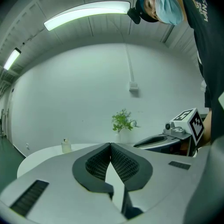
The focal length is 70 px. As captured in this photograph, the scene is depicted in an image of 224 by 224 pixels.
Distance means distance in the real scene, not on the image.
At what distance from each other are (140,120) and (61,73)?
1245mm

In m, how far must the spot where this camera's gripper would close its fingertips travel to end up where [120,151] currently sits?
0.037

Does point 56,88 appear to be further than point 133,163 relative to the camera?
Yes

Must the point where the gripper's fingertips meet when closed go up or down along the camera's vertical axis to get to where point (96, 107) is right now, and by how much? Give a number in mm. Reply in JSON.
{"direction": "up", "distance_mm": 100}

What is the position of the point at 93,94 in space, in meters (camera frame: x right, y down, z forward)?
(-0.198, -0.189, 0.692)

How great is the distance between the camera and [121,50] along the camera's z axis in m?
0.776

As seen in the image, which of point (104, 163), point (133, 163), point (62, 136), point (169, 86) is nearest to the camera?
point (133, 163)

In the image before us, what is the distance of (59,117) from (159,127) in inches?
45.99

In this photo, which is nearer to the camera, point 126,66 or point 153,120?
point 153,120

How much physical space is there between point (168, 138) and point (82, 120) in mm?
696

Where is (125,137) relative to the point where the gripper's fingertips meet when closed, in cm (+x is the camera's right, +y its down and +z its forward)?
(13.6, 21.2, 53.0)

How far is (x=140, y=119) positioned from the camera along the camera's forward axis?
663 millimetres

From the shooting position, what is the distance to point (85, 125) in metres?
0.653

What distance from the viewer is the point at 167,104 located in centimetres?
68.0

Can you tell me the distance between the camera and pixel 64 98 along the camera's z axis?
2.280ft

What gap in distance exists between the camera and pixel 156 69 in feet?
2.413

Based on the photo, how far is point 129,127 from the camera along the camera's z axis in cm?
54.3

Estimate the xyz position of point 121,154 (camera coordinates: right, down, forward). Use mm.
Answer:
(12, 50, 69)

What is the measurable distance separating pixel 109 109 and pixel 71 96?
485 mm

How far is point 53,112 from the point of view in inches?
26.68

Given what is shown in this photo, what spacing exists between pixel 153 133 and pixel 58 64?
1.703 meters

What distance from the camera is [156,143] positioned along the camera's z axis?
4.83 inches

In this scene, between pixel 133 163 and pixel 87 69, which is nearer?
pixel 133 163

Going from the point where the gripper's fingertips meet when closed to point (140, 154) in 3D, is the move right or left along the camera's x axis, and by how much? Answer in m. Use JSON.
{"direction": "right", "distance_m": 0.027}

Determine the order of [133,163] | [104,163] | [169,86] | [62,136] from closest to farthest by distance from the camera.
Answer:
[133,163]
[104,163]
[62,136]
[169,86]

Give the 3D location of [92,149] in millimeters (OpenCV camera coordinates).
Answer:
(-28, 53, 83)

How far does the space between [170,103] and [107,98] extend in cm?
79.8
